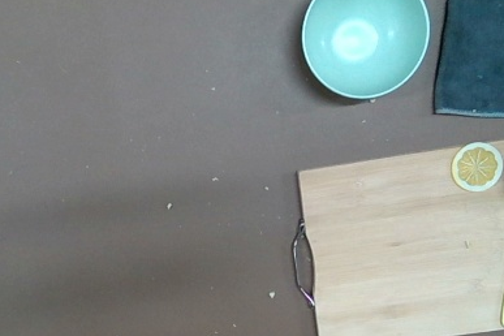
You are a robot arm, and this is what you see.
Which of the lemon slice located at (479, 163) or the pale green bowl located at (366, 20) would need the larger backdrop to be photographed in full? the pale green bowl
True or false: the pale green bowl located at (366, 20) is not larger than the lemon slice located at (479, 163) in real life? false
